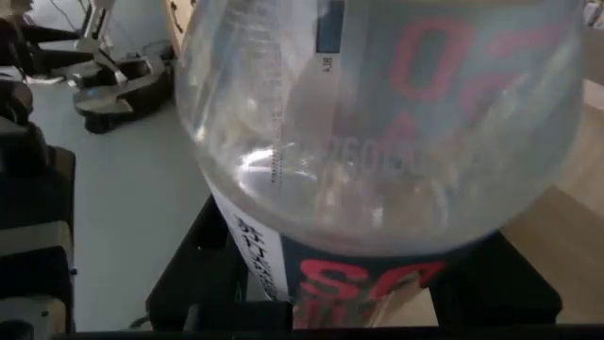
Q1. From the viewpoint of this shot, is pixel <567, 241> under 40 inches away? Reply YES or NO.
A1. YES

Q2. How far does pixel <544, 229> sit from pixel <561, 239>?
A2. 1.0 inches

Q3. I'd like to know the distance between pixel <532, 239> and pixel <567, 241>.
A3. 2.3 inches

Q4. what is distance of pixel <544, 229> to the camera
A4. 20.7 inches

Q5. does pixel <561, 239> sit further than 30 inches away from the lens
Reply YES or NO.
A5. NO

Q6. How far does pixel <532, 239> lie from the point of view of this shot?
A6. 20.2 inches

